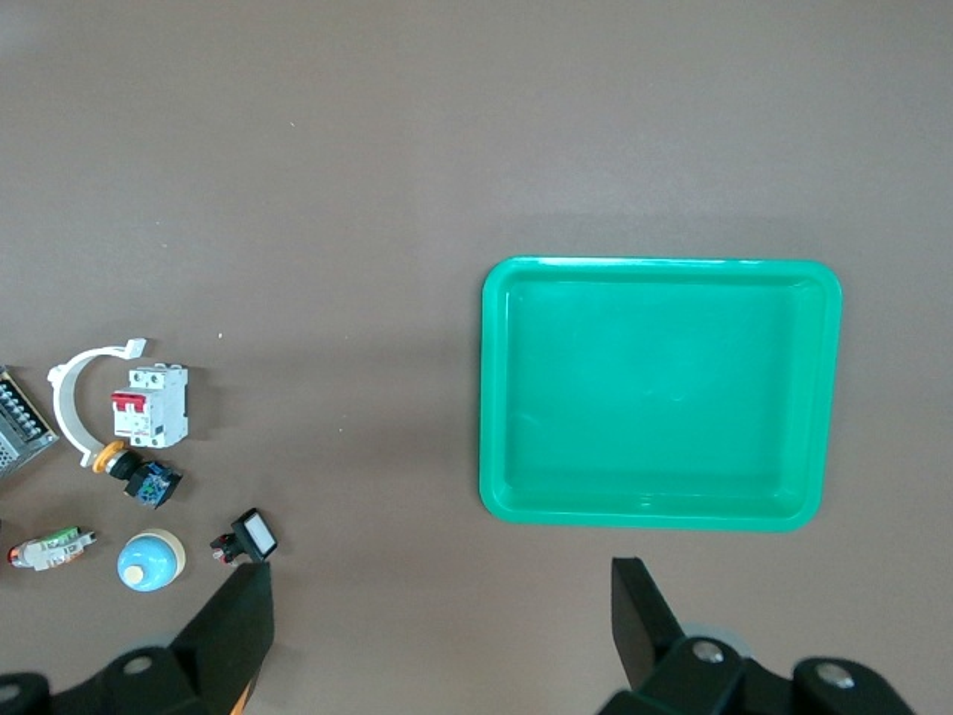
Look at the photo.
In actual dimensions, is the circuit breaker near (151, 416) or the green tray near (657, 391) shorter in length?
the circuit breaker
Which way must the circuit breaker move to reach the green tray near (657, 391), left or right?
right
